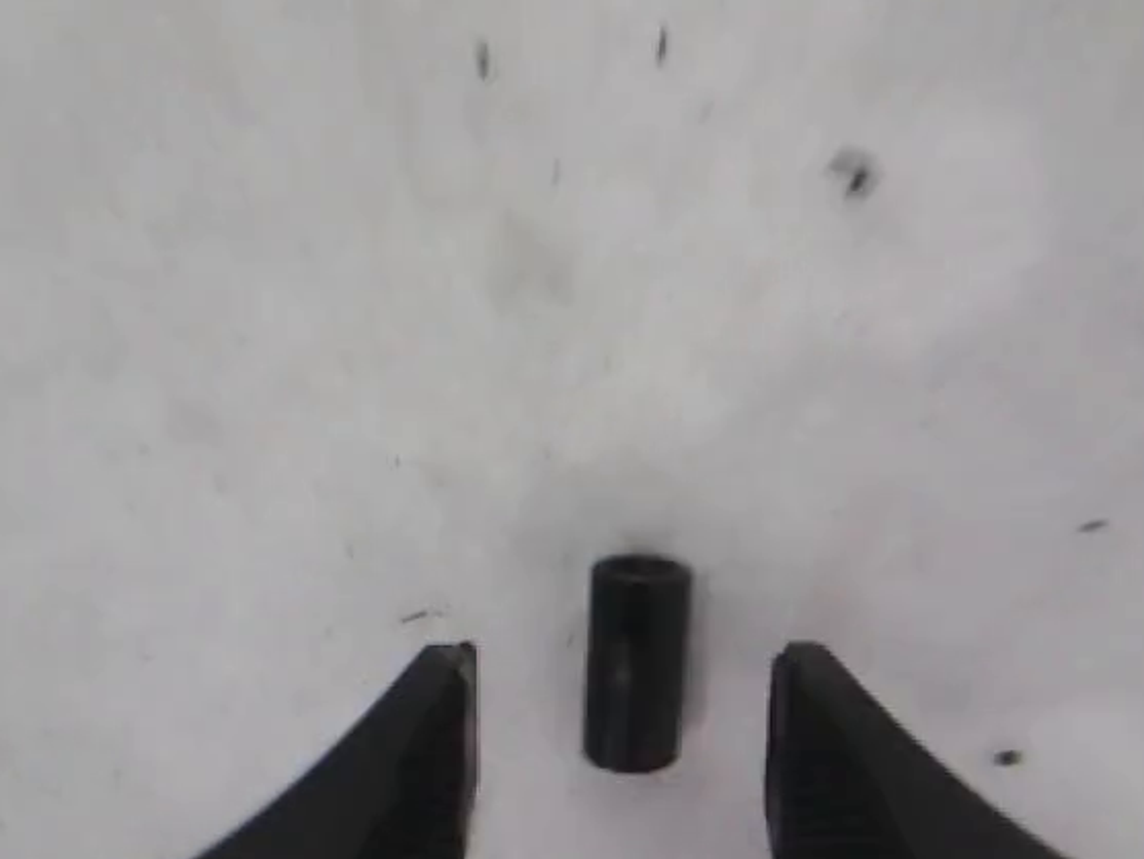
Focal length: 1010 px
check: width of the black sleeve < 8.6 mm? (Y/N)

N.

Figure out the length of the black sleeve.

I'd say 43 mm.

